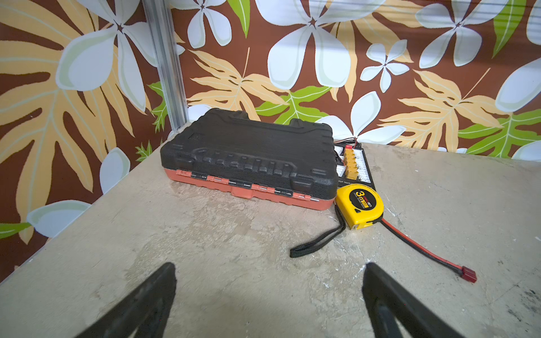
What lateral offset do the fingertips have to make up to be aligned with the yellow tape measure at (359,205)? Answer in a sentence. -> The left-right offset of the yellow tape measure at (359,205) with respect to the end effector is 12.6 cm right.
Which way, and how far, should the hand shift sideways to be centered on the black tool case at (248,158)? Answer in a sentence. -> Laterally, the black tool case at (248,158) lies away from the gripper tips by 2.6 cm left.
Along the approach direction, how far must the gripper still advance to reach the yellow tape measure at (359,205)? Answer in a sentence. -> In the gripper's forward direction, the gap from the tips to the yellow tape measure at (359,205) measures 14.8 cm.
What depth does the camera see the black tool case at (248,158) at? Answer in a sentence. -> Looking through the camera, the black tool case at (248,158) is about 27.3 cm away.
